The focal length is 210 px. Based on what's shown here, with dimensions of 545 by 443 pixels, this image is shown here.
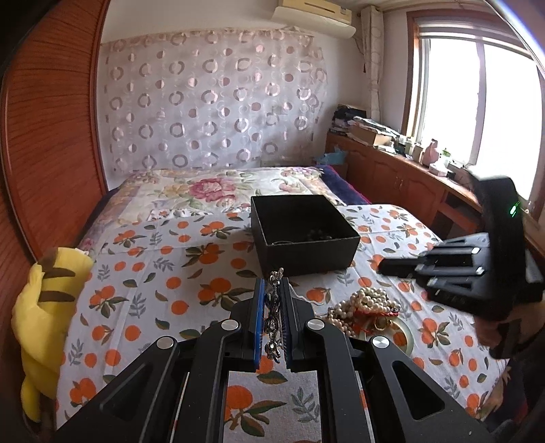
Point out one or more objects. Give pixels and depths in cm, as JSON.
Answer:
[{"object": "silver hair comb", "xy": [274, 300], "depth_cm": 10.7}, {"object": "wooden cabinet", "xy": [405, 179], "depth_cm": 128.8}, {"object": "floral quilt", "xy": [204, 187], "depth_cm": 113.5}]

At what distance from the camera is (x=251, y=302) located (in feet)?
0.31

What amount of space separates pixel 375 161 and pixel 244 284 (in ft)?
5.65

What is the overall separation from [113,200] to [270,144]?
1.64 m

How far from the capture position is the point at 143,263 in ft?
0.87

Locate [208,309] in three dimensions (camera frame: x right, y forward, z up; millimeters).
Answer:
(-72, 218, -88)

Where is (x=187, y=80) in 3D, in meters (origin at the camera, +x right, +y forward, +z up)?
(-0.784, 1.452, 1.402)

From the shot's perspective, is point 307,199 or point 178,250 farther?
point 307,199

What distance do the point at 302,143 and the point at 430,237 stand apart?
1990mm

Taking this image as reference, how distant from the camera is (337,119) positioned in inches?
78.57

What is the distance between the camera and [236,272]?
0.892 ft

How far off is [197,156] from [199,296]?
1.99 m

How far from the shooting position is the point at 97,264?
247 millimetres

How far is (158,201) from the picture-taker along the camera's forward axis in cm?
96.3

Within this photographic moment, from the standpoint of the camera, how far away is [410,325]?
20.4 cm

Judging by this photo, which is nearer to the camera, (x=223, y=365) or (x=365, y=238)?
(x=223, y=365)

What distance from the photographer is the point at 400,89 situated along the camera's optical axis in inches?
55.56

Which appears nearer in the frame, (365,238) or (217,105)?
(365,238)
